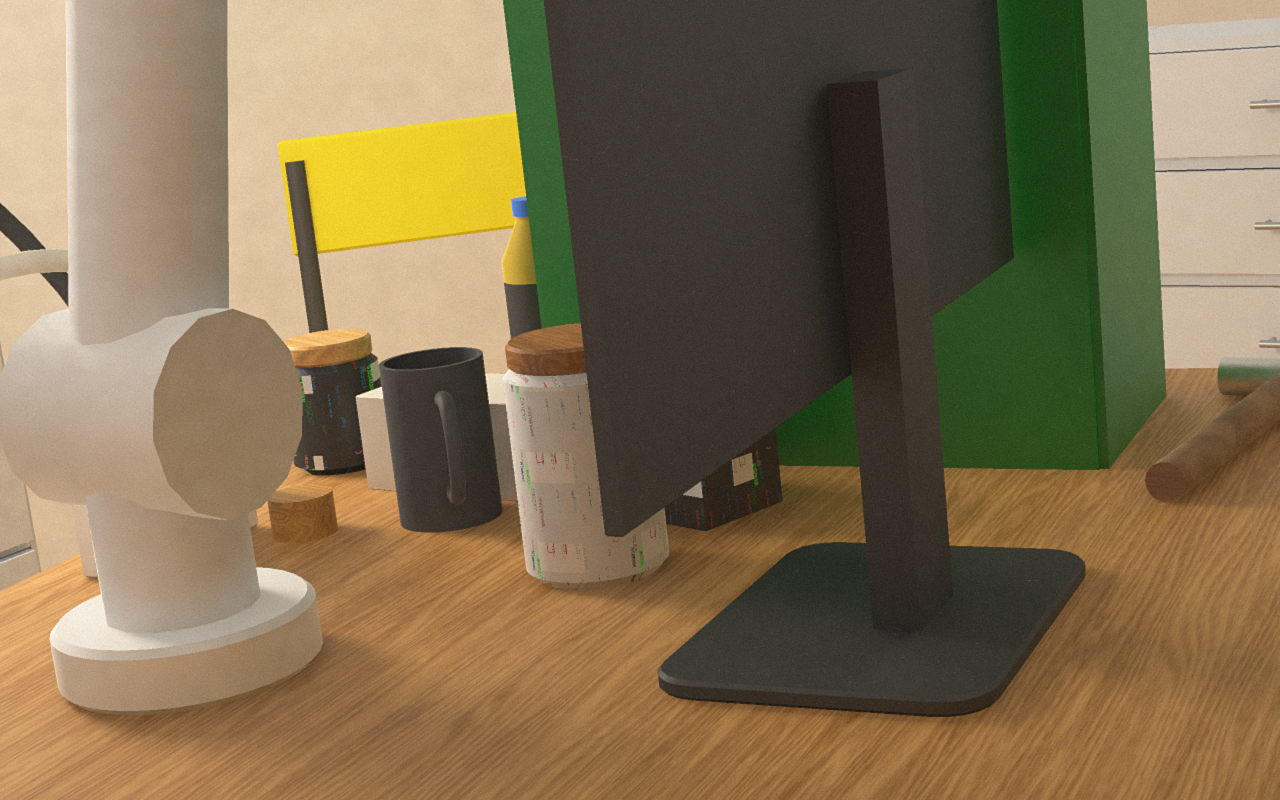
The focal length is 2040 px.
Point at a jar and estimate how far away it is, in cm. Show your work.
Location: (333, 398)
Endpoints: (330, 330), (341, 473)
Apparent span = sqrt((341 - 330)**2 + (473 - 330)**2) = 143 px
Real span ~ 10.4 cm
Distance = focal length * real span / apparent span = 2040 * 10.4 / 143 = 148.4 cm
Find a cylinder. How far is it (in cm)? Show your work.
Location: (302, 513)
Endpoints: (270, 518), (334, 508)
Apparent span = sqrt((334 - 270)**2 + (518 - 508)**2) = 65 px
Real span ~ 4.1 cm
Distance = focal length * real span / apparent span = 2040 * 4.1 / 65 = 128.7 cm
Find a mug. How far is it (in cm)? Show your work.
Location: (441, 439)
Endpoints: (429, 349), (452, 530)
Apparent span = sqrt((452 - 429)**2 + (530 - 349)**2) = 182 px
Real span ~ 12.5 cm
Distance = focal length * real span / apparent span = 2040 * 12.5 / 182 = 140.1 cm
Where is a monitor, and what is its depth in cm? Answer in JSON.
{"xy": [787, 294], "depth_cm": 91.2}
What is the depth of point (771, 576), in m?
1.111
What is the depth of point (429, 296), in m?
4.001
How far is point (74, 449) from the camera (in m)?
1.025
